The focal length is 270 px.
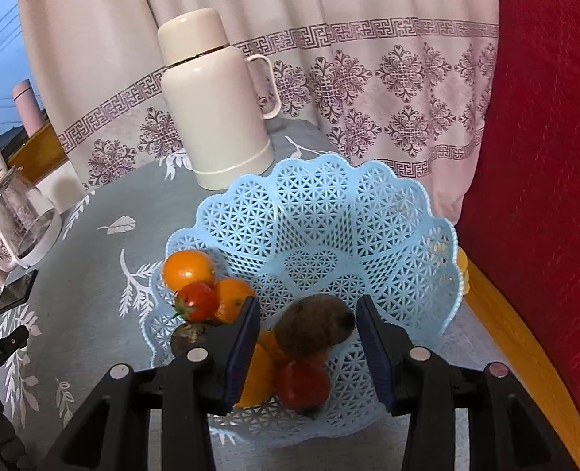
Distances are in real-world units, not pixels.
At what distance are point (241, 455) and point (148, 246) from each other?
10.18 inches

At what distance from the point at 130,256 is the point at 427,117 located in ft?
2.37

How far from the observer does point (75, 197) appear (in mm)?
567

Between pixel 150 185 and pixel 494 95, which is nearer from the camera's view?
pixel 150 185

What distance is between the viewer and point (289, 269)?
230 mm

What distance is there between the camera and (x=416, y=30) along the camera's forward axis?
0.46 meters

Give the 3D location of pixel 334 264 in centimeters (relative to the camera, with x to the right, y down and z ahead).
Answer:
(3.6, 2.4, 21.9)

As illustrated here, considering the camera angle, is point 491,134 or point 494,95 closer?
point 494,95

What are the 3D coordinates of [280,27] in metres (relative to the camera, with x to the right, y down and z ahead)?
(-0.030, -0.452, 0.468)

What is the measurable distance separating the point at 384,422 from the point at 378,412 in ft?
0.16

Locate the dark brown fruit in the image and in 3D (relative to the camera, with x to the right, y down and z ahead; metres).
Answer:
(315, 322), at (0.010, 0.035, 0.104)

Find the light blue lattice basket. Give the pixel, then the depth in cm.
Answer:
[354, 224], 22.4 cm

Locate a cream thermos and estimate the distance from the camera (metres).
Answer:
(217, 100), 0.296 metres

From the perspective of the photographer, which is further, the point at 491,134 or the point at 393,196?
the point at 491,134

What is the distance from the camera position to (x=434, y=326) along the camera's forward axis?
0.389ft

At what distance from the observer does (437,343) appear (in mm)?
107

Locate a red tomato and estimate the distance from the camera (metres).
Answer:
[196,302], 0.164 metres

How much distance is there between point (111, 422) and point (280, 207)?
0.22 meters

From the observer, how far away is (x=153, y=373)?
7.1 cm

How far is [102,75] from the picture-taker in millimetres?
406

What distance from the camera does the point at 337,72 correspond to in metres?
0.48
